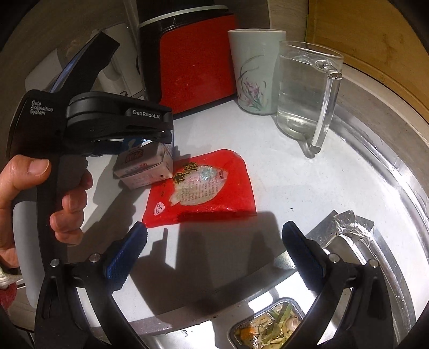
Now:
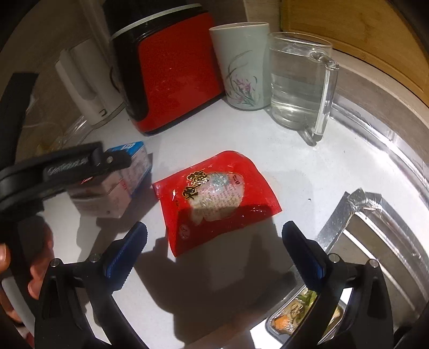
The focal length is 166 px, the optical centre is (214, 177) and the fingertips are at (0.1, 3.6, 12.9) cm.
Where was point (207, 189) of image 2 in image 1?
[194, 177]
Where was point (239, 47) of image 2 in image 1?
[252, 51]
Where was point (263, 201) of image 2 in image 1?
[239, 199]
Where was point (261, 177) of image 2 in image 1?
[247, 177]
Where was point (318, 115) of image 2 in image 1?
[317, 125]
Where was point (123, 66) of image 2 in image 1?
[146, 53]
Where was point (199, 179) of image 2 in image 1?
[190, 168]
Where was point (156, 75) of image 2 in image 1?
[174, 66]
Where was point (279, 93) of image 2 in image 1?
[284, 101]
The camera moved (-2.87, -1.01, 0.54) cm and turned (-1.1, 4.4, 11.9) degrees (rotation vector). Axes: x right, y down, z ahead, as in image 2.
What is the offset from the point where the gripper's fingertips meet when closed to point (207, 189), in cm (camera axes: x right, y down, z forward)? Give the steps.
Match in image 1: (194, 177)
Lens distortion: small
Corrected for the turn = (194, 177) rotated by (1.1, -4.4, -11.9) degrees = (181, 179)
Parallax in x = 181 - 207 = -26 px
Pixels from centre = 181 - 214 = -33 px
Depth = (focal length × move right - pixels from centre × move ahead) / parallax = (166 × (-2.87) - (-33) × 0.54) / (-26) = (-476.42 - (-17.82)) / (-26) = -458.6 / (-26) = 17.6 cm
Right of the camera = (x - centre x) × depth / focal length = (207 - 214) × 17.6 / 166 = -0.7 cm
Down from the camera = (y - centre y) × depth / focal length = (189 - 177) × 17.6 / 166 = 1.3 cm
From the fingertips = (right, down, depth) - fingertips = (-0.7, 1.3, 17.6) - (0.1, 3.6, 12.9) = (-0.8, -2.3, 4.7) cm
Is that point where the fingertips would close? no
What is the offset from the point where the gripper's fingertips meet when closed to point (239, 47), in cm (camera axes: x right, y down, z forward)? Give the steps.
Match in image 1: (252, 51)
Lens distortion: too large to triangulate
Estimated depth ≈ 15.2 cm
Right of the camera ≈ 3.0 cm
Down from the camera ≈ -15.4 cm
From the fingertips = (right, down, depth) - fingertips = (3.0, -15.4, 15.2) - (0.1, 3.6, 12.9) = (2.9, -19.0, 2.3) cm
Is that point where the fingertips would close? no
